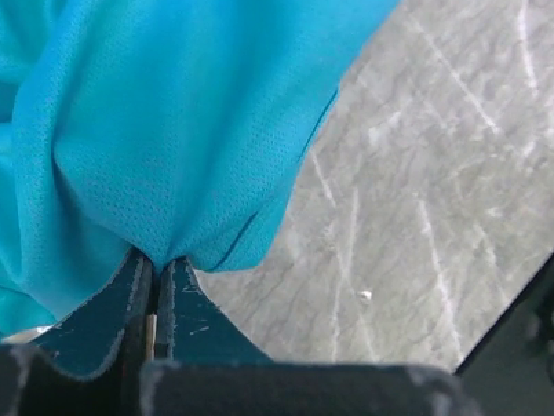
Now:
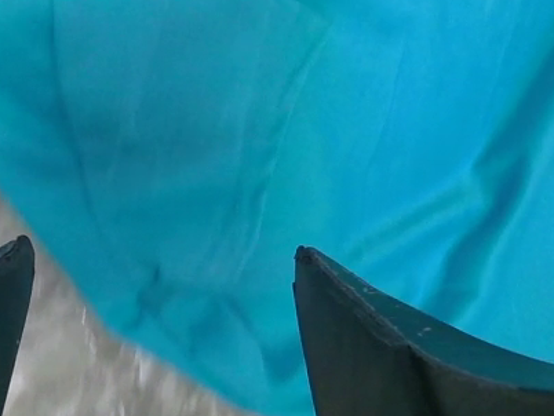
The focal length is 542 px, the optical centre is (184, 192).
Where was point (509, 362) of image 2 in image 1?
on the gripper
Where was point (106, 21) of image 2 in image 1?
out of view
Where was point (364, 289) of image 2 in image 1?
on the gripper
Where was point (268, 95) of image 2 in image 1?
out of view
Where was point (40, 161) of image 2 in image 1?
out of view
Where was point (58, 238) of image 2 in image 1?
out of view
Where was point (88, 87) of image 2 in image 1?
out of view
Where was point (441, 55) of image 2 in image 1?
out of view
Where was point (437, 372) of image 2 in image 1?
on the gripper
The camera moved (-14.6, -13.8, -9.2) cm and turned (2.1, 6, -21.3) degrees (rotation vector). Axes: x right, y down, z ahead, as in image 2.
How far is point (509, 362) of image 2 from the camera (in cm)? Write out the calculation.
In image 1: it moves with the camera, so can't triangulate
Depth ≈ 7.3 cm
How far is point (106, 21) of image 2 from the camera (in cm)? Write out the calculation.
In image 1: out of view, so can't triangulate
Depth ≈ 22.4 cm
